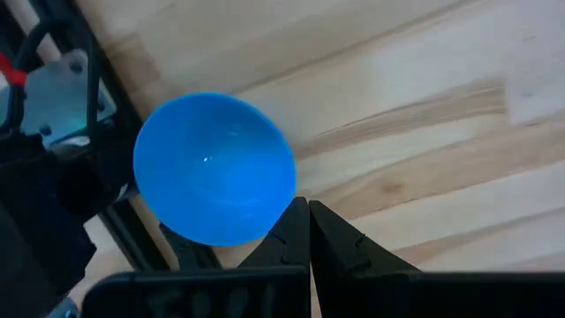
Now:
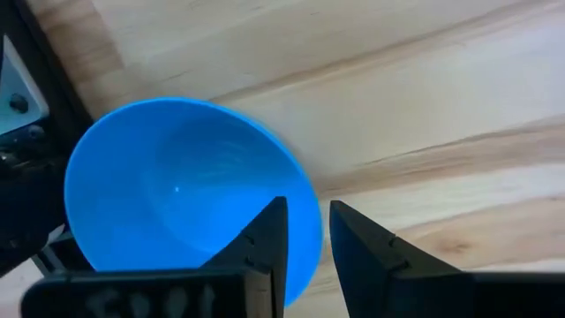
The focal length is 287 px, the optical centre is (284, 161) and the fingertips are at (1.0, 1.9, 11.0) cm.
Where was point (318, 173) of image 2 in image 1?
[295, 140]
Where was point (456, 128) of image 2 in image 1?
[385, 102]
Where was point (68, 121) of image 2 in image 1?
[126, 116]
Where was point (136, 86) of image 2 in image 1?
[169, 90]
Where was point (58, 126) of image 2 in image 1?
[121, 119]
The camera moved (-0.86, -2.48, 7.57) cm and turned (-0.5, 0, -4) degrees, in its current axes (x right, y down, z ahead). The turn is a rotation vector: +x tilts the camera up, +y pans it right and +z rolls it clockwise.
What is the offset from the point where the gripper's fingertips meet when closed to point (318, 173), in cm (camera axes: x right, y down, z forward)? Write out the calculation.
In image 1: (295, 140)
Lens distortion: small
Corrected for the turn = (295, 140) rotated by (0.5, 0, 4) degrees = (297, 138)
Disparity in y = 138 − 173 = -35 px
Pixels from centre = 138 − 161 = -23 px
Depth = (focal length × move down − pixels from centre × move ahead) / disparity = (287 × (-2.48) − (-23) × 7.57) / (-35) = (-711.76 − (-174.11)) / (-35) = -537.65 / (-35) = 15.4 cm
Right of the camera = (x − centre x) × depth / focal length = (318 − 284) × 15.4 / 287 = 1.8 cm
Down from the camera = (y − centre y) × depth / focal length = (173 − 161) × 15.4 / 287 = 0.6 cm
From the fingertips = (right, down, depth) − fingertips = (1.8, 0.6, 15.4) − (1.0, 1.9, 11.0) = (0.8, -1.3, 4.4) cm
Would the fingertips close on that exact spot? no
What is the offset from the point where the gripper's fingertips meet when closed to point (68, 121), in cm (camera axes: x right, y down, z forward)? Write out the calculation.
In image 1: (126, 116)
Lens distortion: small
Corrected for the turn = (126, 116) rotated by (0.5, 0, 4) degrees = (129, 102)
Disparity in x = 129 − 68 = 61 px
Pixels from centre = 129 − 284 = -155 px
Depth = (focal length × move right − pixels from centre × move ahead) / disparity = (287 × (-0.86) − (-155) × 7.57) / 61 = (-246.82 − (-1173.35)) / 61 = 926.53 / 61 = 15.2 cm
Right of the camera ≈ -11.7 cm
Down from the camera ≈ -2.1 cm
From the fingertips = (right, down, depth) − fingertips = (-11.7, -2.1, 15.2) − (1.0, 1.9, 11.0) = (-12.7, -4.0, 4.2) cm
Would the fingertips close on that exact spot? no
